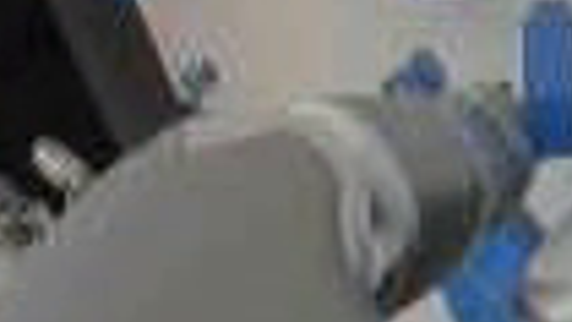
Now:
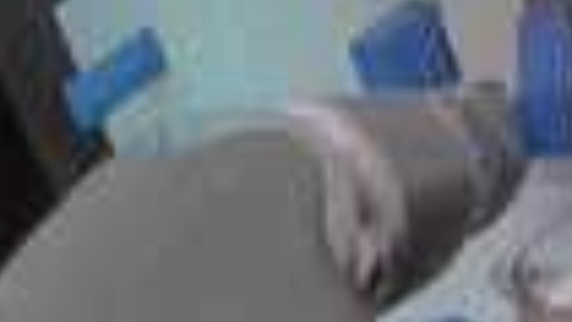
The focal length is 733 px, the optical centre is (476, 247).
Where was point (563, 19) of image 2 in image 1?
out of view
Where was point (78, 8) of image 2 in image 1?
out of view
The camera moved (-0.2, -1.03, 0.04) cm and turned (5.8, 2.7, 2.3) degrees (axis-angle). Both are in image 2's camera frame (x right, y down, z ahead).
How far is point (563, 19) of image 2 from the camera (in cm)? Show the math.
Match in image 1: out of view, so can't triangulate
Estimated depth ≈ 13.0 cm
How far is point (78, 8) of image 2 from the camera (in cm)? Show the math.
Match in image 1: out of view, so can't triangulate
Estimated depth ≈ 31.2 cm
